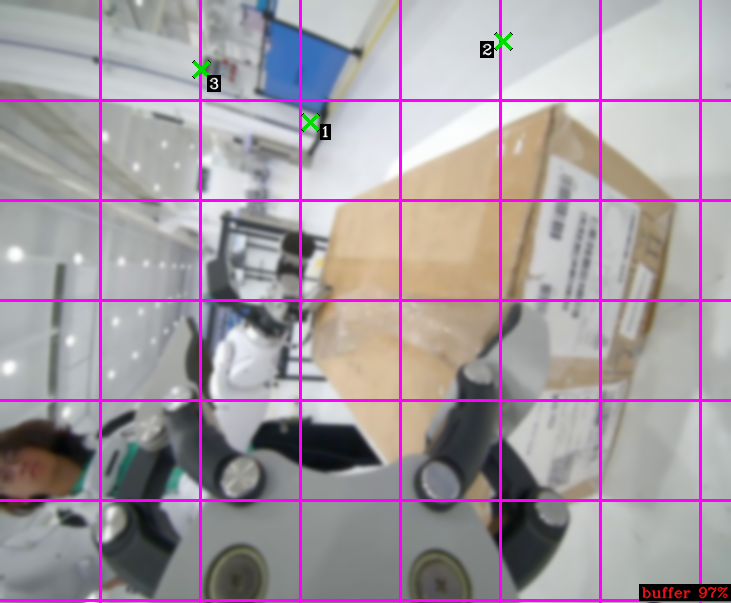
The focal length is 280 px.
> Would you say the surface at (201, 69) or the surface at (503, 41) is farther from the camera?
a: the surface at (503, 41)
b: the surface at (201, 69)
b
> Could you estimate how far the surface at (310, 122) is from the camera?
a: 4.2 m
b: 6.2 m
a
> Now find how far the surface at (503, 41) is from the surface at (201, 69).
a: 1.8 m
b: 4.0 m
b
